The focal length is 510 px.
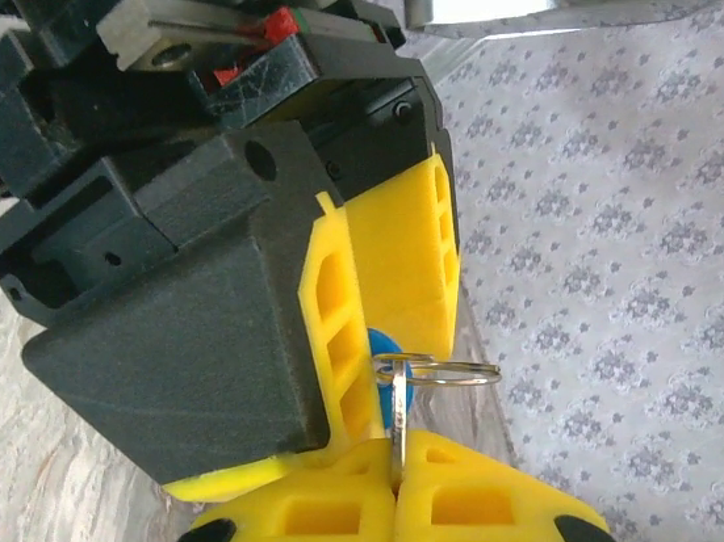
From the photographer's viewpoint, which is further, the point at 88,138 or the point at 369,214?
the point at 369,214

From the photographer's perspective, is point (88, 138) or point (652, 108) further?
point (652, 108)

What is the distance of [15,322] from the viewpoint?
14.37 inches

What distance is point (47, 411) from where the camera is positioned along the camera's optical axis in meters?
0.357

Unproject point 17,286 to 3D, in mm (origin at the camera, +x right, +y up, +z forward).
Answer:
(-61, -3, 93)

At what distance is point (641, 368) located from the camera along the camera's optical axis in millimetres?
598

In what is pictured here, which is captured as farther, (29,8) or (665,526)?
(665,526)

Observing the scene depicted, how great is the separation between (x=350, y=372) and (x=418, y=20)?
0.056 m

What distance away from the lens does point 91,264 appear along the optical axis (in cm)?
8.4

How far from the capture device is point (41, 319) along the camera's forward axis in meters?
0.095

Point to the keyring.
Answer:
(440,373)

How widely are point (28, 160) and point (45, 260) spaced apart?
2.2 centimetres

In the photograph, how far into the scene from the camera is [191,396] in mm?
79

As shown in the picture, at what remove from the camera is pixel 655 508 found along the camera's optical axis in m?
0.571

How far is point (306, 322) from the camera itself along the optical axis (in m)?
0.076

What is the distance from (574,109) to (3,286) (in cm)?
73.1

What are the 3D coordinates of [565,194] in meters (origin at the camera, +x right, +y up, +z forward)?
(0.280, 0.105, 0.689)

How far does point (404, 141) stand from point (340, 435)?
8.0 centimetres
